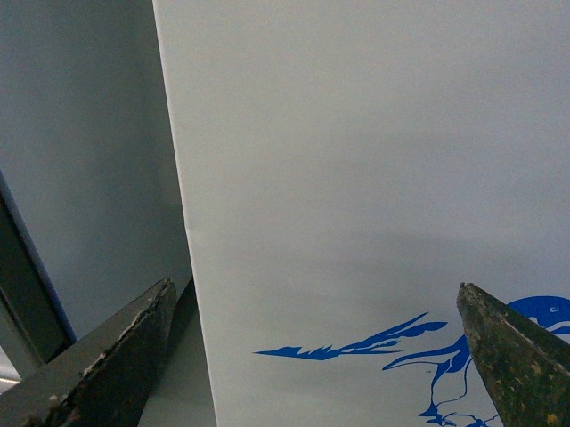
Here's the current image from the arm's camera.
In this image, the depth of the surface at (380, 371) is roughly 0.219 metres.
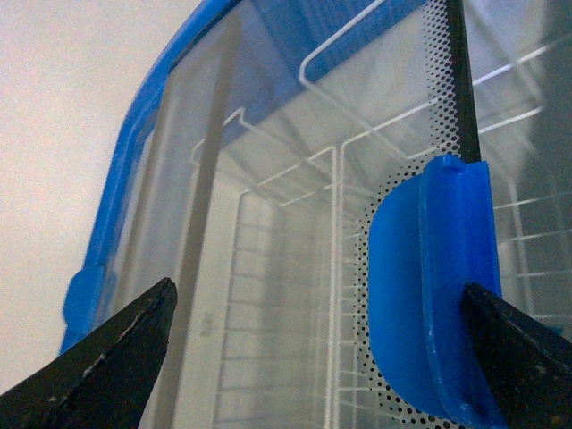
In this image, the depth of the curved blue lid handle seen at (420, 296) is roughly 0.105 metres.
